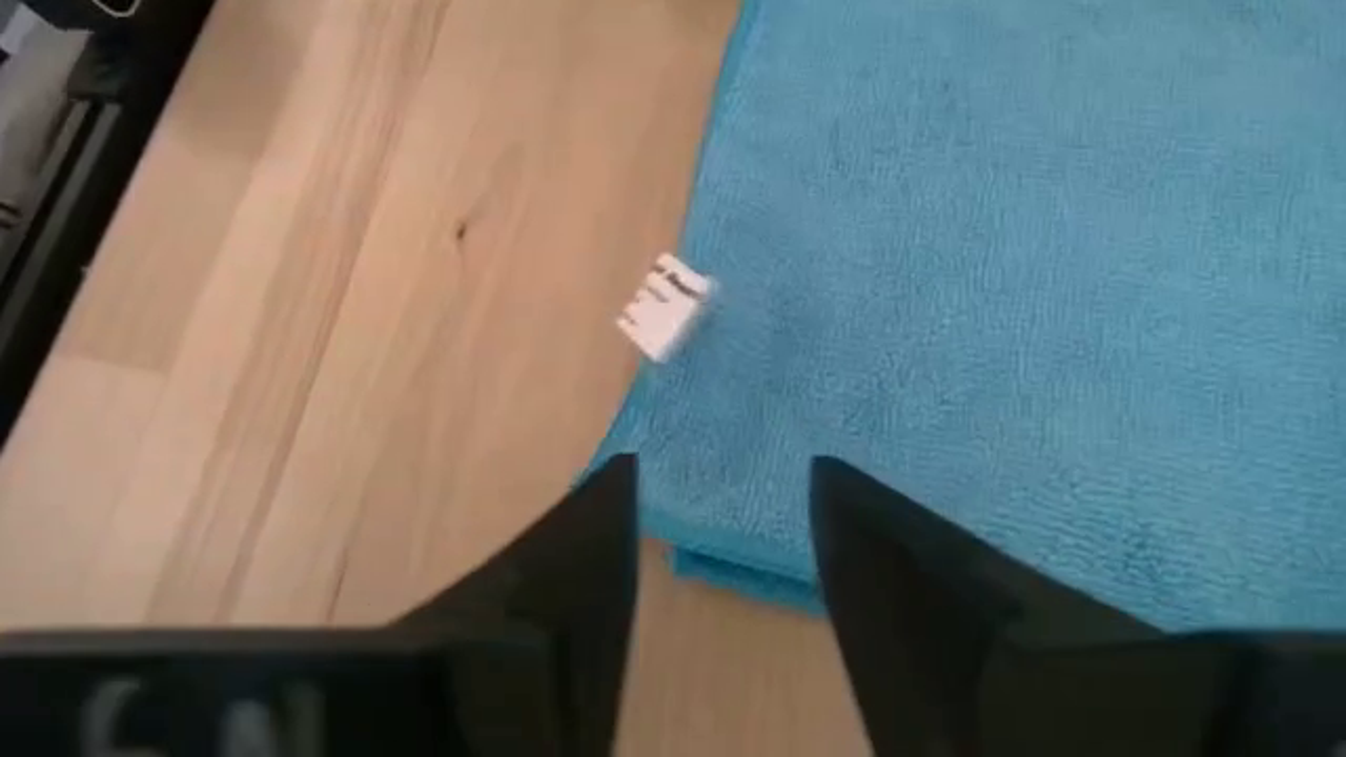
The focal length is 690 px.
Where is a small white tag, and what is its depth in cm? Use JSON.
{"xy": [657, 318], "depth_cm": 15.9}
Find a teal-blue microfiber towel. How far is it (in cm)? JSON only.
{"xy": [1016, 232], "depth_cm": 16.2}
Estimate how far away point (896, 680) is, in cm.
7.6
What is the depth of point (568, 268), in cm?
18.1
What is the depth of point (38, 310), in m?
0.208
